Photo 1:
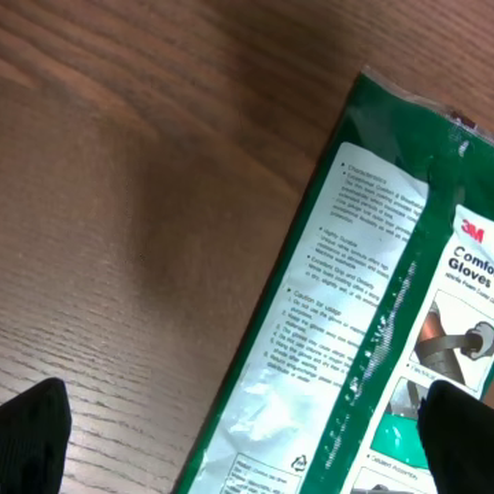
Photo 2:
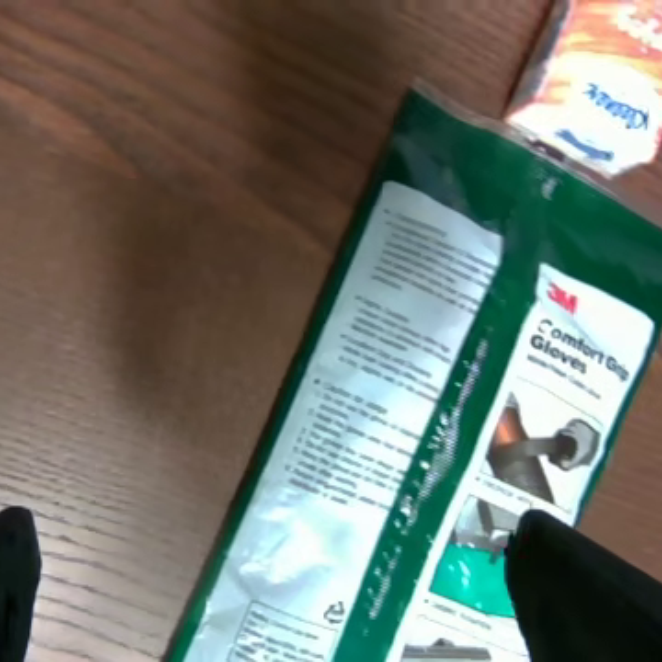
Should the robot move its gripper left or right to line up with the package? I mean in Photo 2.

right

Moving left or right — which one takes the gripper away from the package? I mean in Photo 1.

left

